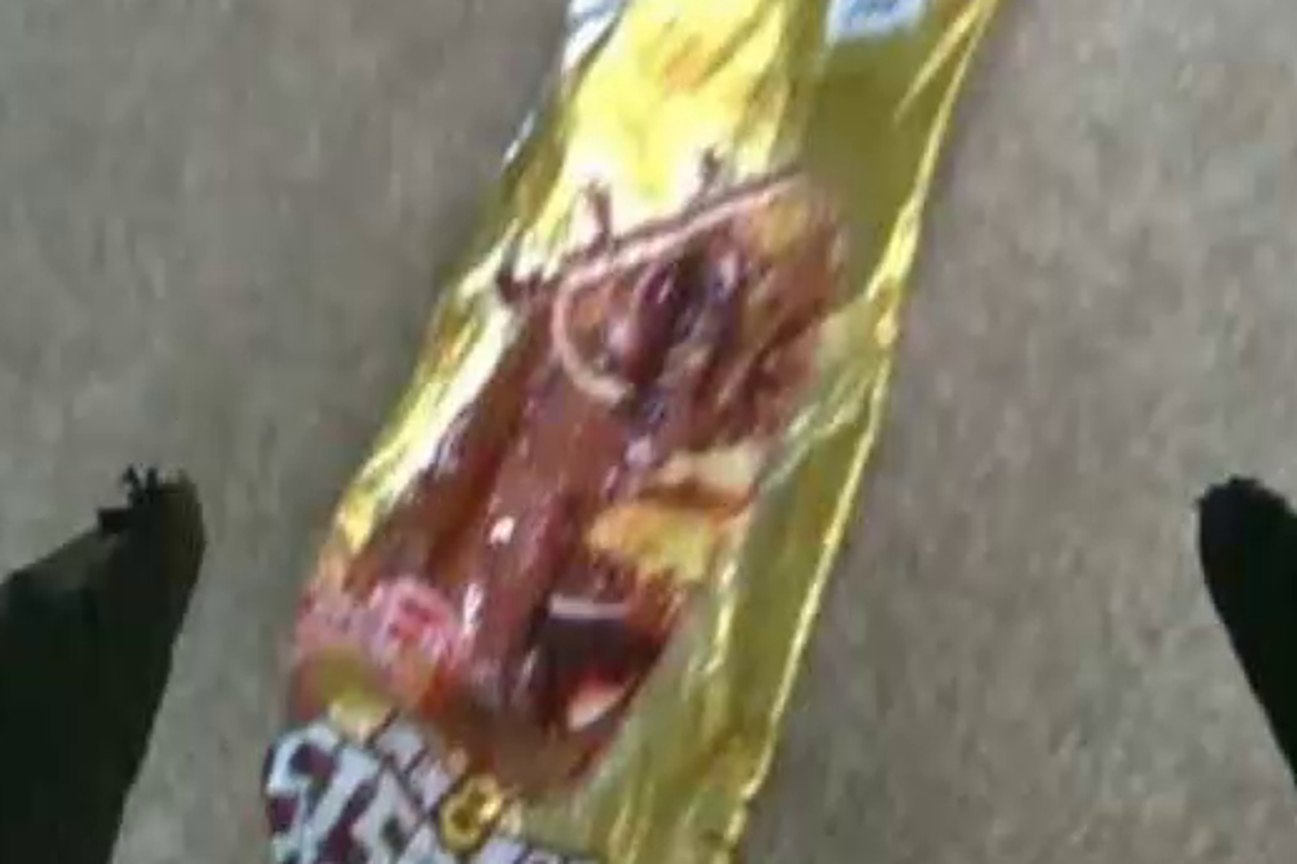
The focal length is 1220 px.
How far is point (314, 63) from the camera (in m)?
0.218
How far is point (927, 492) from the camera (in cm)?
19.8
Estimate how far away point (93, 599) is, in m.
0.100
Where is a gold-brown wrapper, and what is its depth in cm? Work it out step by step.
Pixel: (592, 519)
Edges: (405, 399), (838, 541)
Apparent size = sqrt((838 - 405)^2 + (541 - 399)^2) = 456 px
Physical size: about 6.9 cm
Depth = focal length * physical size / apparent size = 1220 * 6.9 / 456 = 18.5 cm
